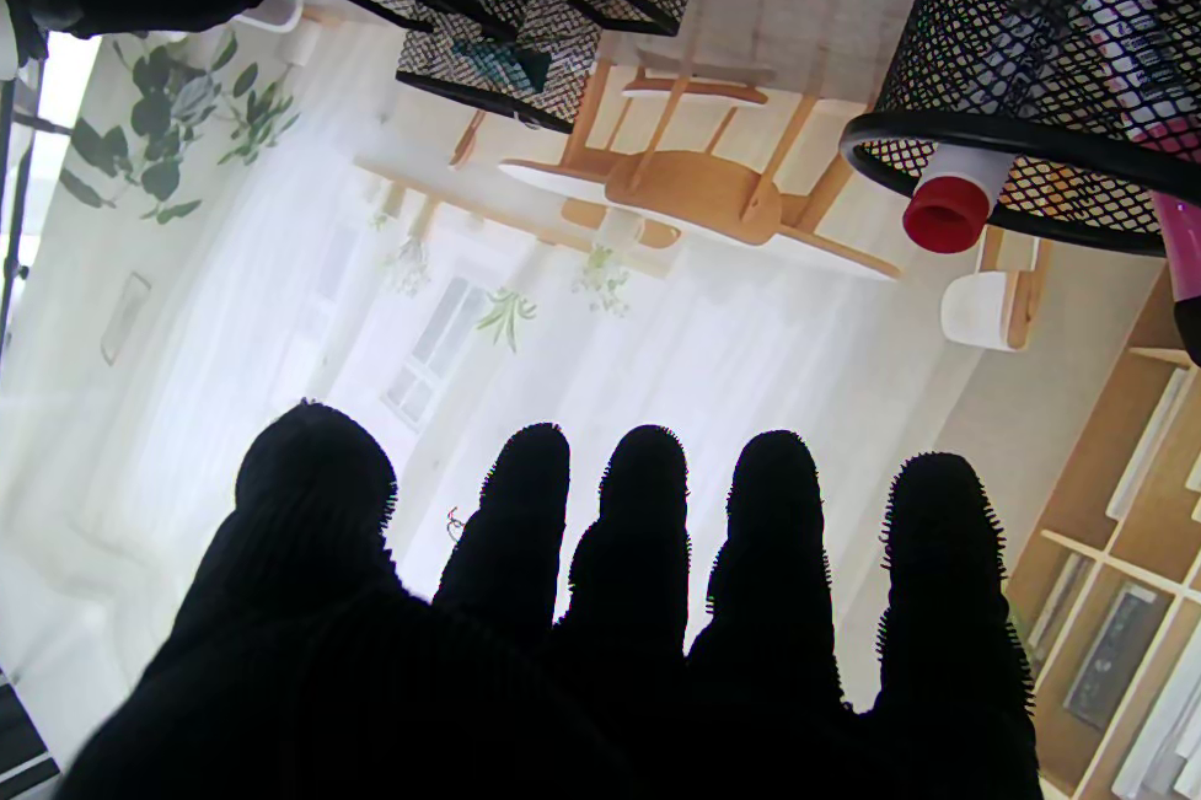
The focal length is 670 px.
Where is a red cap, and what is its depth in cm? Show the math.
Position in the image: (947, 211)
Edges: (911, 199), (982, 230)
Size in pixels = sqrt((982 - 911)^2 + (230 - 199)^2) = 77 px
True size: about 1.4 cm
Depth = focal length * true size / size in pixels = 670 * 1.4 / 77 = 12.2 cm
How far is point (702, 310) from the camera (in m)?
0.50
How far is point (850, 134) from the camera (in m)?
0.16
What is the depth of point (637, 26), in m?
0.34
